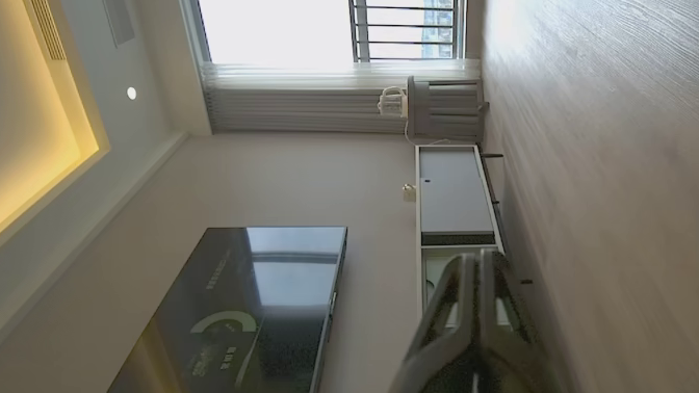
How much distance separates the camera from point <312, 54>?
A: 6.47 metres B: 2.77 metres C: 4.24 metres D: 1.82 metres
C
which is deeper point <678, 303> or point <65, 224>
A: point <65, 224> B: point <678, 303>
A
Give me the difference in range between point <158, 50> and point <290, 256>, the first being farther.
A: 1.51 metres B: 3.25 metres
A
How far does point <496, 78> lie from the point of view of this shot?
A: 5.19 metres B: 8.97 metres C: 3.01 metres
C
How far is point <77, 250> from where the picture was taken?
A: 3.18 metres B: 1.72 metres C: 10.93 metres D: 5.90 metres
A
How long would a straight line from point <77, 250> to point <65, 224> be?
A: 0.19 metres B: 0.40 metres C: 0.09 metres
A
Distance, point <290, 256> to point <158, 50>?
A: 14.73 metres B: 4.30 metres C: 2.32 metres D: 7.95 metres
C
